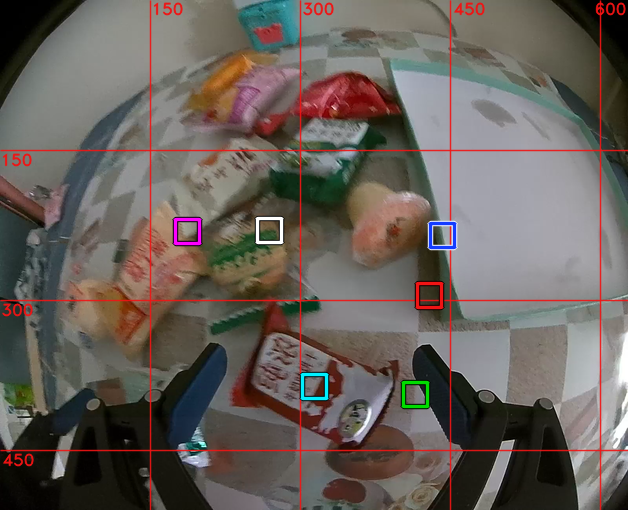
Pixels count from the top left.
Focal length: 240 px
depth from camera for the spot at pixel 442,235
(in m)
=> 0.106
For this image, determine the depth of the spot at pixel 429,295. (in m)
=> 0.131
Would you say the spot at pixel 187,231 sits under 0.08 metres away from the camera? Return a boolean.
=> False
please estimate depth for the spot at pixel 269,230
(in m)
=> 0.133
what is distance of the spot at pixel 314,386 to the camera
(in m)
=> 0.102
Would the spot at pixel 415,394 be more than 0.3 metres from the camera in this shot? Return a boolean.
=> False
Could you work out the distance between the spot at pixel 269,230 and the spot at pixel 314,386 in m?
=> 0.086
